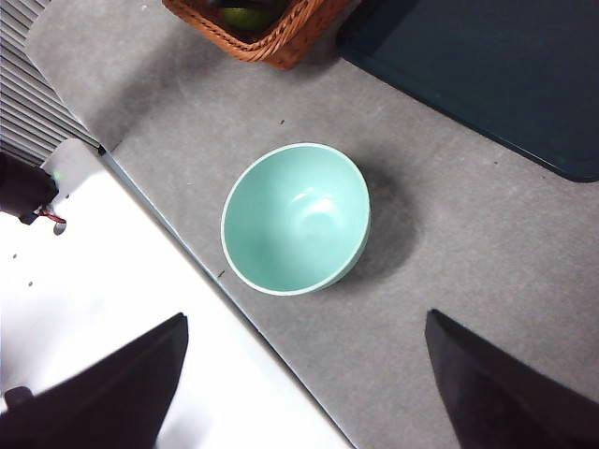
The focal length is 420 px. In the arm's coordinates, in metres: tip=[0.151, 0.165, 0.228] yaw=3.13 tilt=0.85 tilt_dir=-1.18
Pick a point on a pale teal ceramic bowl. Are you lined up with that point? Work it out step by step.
Pale teal ceramic bowl: pixel (296, 222)
Going straight down, the gripper lands at: (422, 370)
Gap right in the image: about -0.095 m
Gap up in the image: about 0.123 m
Image right, in the arm's axes = (cos(yaw), sin(yaw)) = (cos(3.13), sin(3.13)) = (-1.000, 0.012)
Image up, in the arm's axes = (-sin(yaw), cos(yaw)) = (-0.012, -1.000)
Move = gap right * image right + gap up * image up = -0.095 * (-1.000, 0.012) + 0.123 * (-0.012, -1.000) = (0.094, -0.124) m
Target = tip + move = (0.151, 0.165) + (0.094, -0.124) = (0.245, 0.041) m
Length of the move = sqrt(0.094^2 + (-0.124)^2) = 0.156 m
Lined up (within 0.02 m)? 0.156 >= 0.02, so no
